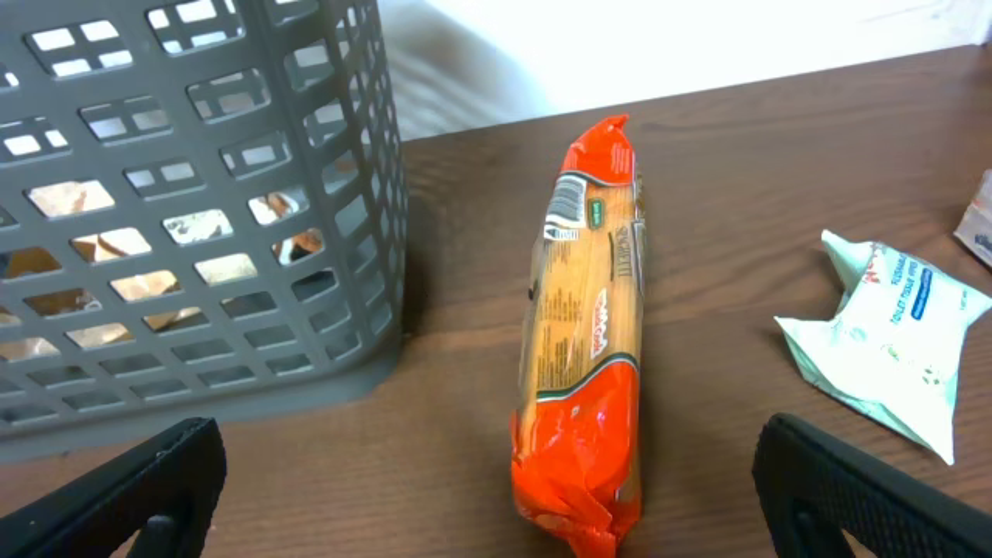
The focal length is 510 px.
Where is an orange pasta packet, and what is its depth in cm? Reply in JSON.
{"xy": [574, 425], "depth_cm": 19.7}
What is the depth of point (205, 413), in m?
0.288
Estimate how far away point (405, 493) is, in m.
0.250
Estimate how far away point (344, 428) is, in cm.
28.7
